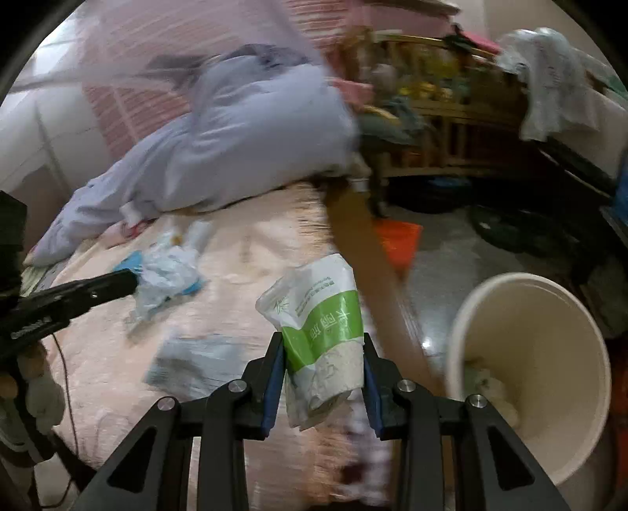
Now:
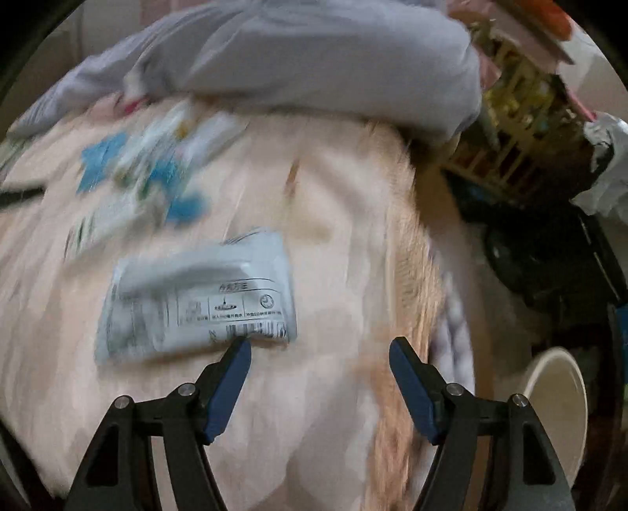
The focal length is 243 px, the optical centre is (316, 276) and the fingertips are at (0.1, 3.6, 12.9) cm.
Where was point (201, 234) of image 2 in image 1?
[204, 298]
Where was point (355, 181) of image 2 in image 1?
[279, 234]
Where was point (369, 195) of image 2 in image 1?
[287, 240]
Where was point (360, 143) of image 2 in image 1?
[280, 207]
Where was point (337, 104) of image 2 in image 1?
[259, 186]
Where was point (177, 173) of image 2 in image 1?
[181, 268]
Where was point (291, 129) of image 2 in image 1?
[240, 215]
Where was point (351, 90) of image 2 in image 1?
[261, 174]
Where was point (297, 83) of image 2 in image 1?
[229, 184]
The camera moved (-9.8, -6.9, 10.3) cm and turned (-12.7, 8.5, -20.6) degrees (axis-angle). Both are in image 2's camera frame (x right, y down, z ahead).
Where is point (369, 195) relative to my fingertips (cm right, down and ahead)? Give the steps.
Match in image 1: (287, 240)
Lens distortion: small
Without the rotation = (287, 240) rotated by (12.7, -8.5, 20.6) degrees = (273, 166)
Disparity in x = 273 - 369 = -96 px
Pixels from centre = 273 - 316 = -43 px
Depth = (focal length * move right - pixels from centre * move ahead) / disparity = (243 * (-9.8) - (-43) * 10.3) / (-96) = (-2381.4 - (-442.9)) / (-96) = -1938.5 / (-96) = 20.2 cm
Right of the camera ≈ 4.6 cm
Down from the camera ≈ -7.2 cm
From the fingertips = (right, down, depth) - fingertips = (4.6, -7.2, 20.2) - (0.1, 3.6, 12.9) = (4.5, -10.8, 7.3) cm
Between the fingers? no
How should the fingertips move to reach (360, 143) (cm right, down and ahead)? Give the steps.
Match in image 1: (280, 207)
Lens distortion: too large to triangulate
Depth ≈ 22.4 cm
Right of the camera ≈ 4.6 cm
Down from the camera ≈ -14.0 cm
From the fingertips = (right, down, depth) - fingertips = (4.6, -14.0, 22.4) - (0.1, 3.6, 12.9) = (4.5, -17.6, 9.5) cm
Between the fingers? no
